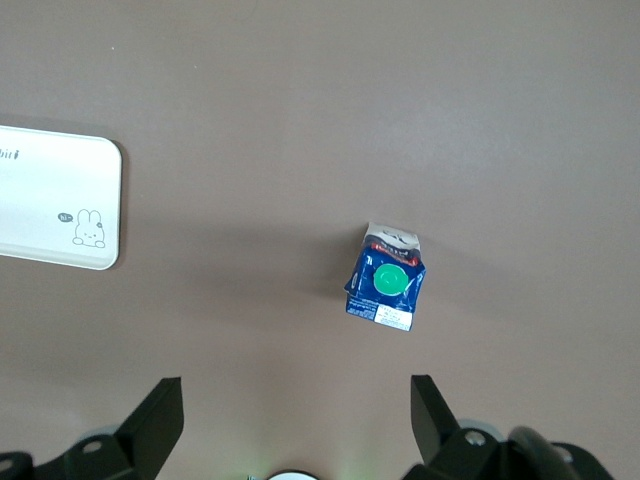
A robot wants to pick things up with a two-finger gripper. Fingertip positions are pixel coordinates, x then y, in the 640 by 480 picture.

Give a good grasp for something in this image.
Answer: [[348, 264], [423, 294]]

